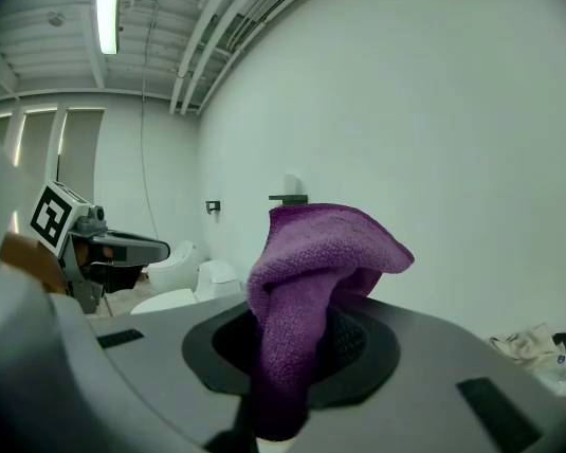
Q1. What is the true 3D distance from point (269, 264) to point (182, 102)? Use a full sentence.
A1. Measured point to point, point (269, 264) and point (182, 102) are 288 cm apart.

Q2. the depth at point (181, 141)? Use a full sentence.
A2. Point (181, 141) is at a depth of 197 cm.

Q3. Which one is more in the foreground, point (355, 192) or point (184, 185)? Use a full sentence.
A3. Checking point (355, 192) against point (184, 185), the one with less depth is point (355, 192).

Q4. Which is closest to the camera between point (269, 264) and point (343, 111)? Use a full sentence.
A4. Depth-wise, of point (269, 264) and point (343, 111), the nearer is point (269, 264).

